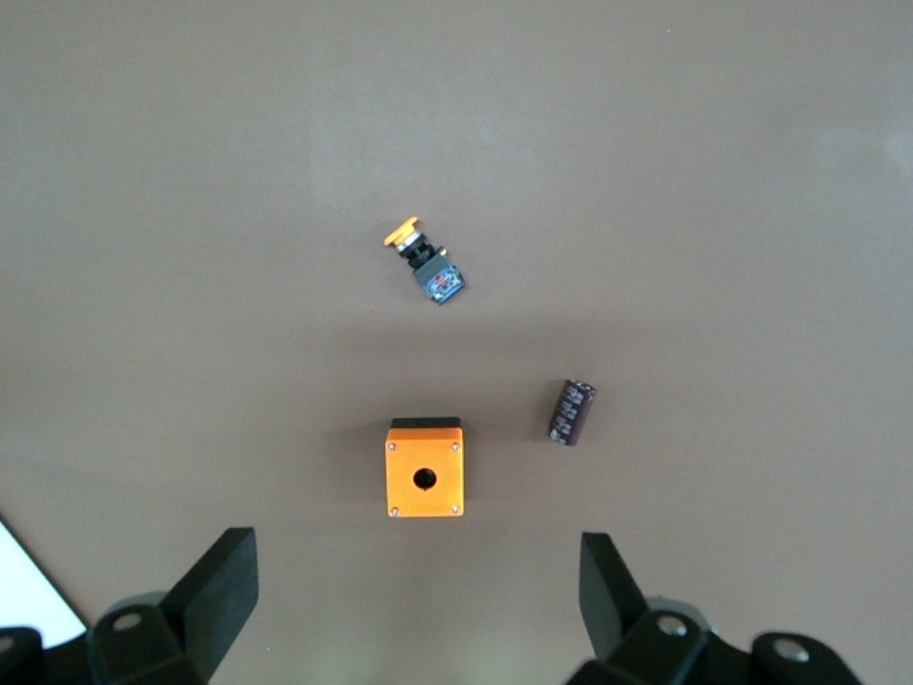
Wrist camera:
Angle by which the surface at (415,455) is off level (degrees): 9 degrees
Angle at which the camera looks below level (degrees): 78 degrees
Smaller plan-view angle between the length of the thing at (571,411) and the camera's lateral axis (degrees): 73 degrees
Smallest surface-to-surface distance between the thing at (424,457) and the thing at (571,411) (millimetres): 91 mm
